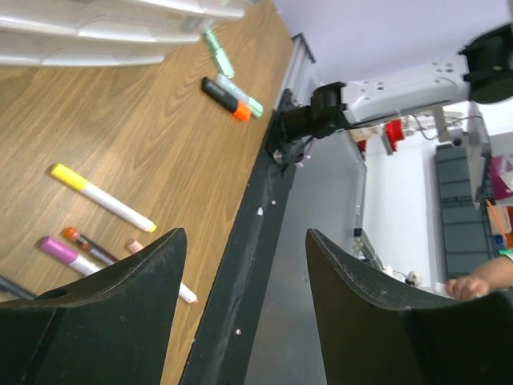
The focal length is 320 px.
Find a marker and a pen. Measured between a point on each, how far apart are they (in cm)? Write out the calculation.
Marker: at (61, 172), depth ≈ 28.9 cm
Pen: at (8, 286), depth ≈ 24.5 cm
Difference across the image ≈ 9.4 cm
Depth difference = 28.9 - 24.5 = 4.4 cm
Distance = √(difference across the image² + depth difference²) = √(9.4² + 4.4²) = 10.4 cm
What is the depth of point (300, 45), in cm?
82.6
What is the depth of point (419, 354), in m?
0.05
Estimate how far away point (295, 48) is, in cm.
80.0
